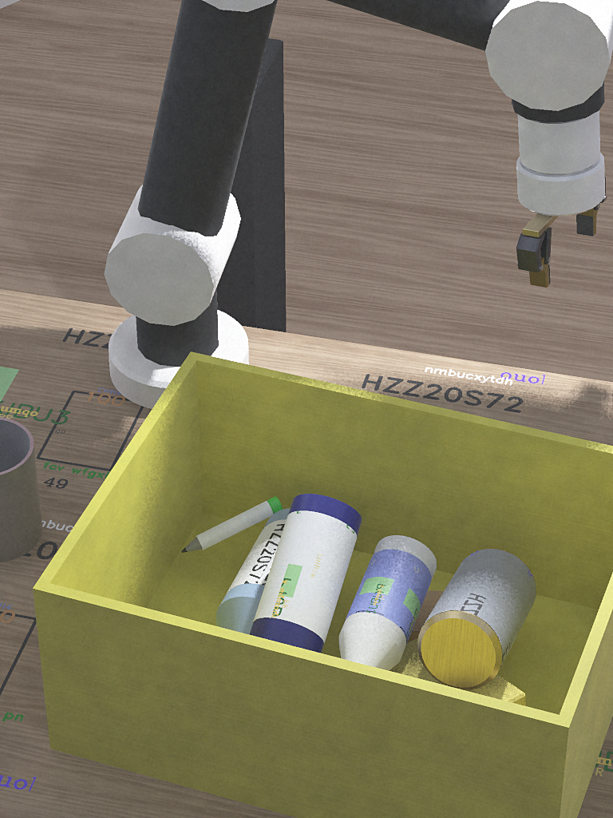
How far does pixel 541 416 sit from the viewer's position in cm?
202.7

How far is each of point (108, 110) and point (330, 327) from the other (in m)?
0.790

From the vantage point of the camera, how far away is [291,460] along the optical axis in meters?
1.846

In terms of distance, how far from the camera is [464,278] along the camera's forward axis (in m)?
3.715

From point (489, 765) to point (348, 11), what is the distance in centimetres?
306.4

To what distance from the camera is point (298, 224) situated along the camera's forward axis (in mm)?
3841

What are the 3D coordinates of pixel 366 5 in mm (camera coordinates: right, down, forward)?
(48, -323, 1773)

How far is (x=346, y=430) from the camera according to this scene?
5.922 feet

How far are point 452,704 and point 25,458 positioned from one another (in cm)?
48.4

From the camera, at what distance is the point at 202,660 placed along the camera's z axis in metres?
1.588

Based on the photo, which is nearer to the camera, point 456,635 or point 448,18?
point 456,635

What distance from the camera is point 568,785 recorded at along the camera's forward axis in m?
1.566

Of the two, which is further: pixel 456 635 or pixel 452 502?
pixel 452 502

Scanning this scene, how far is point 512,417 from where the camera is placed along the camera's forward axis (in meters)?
2.027

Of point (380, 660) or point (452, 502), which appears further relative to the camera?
point (452, 502)

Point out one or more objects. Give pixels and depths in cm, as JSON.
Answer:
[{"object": "can", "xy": [476, 619], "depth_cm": 165.1}, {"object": "bottle", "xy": [387, 602], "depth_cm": 169.5}]

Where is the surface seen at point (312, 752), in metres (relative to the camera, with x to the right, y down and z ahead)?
(0.004, 0.248, 1.606)

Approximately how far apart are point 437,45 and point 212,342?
2401mm
